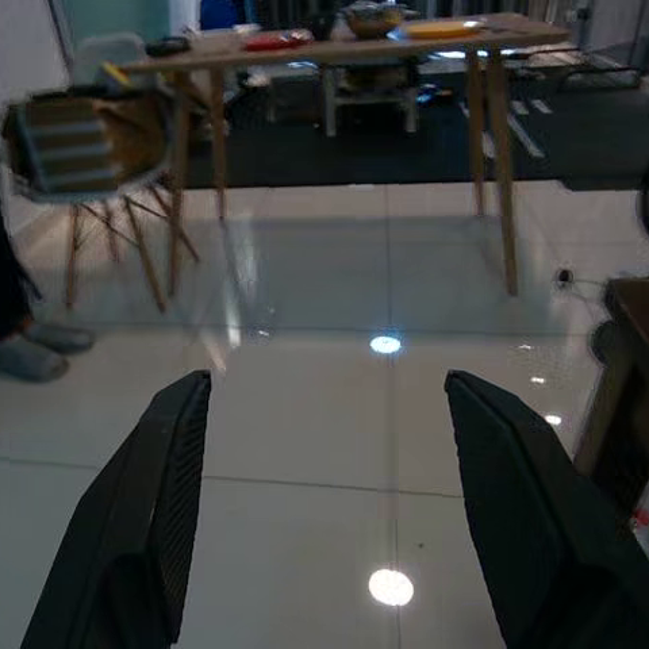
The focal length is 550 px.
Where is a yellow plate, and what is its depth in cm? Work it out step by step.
Position in the image: (436, 27)
Opposite edges: (406, 31), (482, 26)
Span in pixels = √((482 − 406)² + (31 − 26)²) = 76 px
True span ≈ 17.7 cm
Depth = focal length × true span / span in pixels = 550 × 17.7 / 76 = 128.1 cm
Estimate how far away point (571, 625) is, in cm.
7.5
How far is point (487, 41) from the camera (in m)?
1.190
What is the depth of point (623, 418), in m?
0.476
